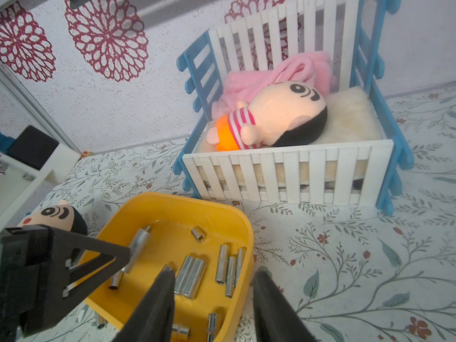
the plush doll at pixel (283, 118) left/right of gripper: Right.
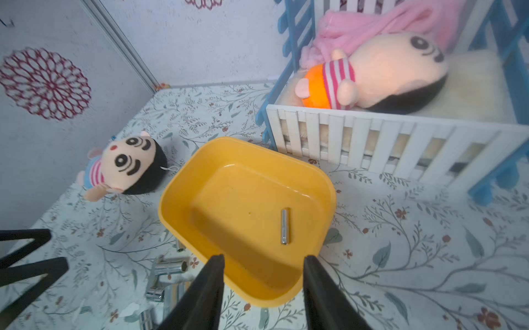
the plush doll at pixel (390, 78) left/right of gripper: Right.
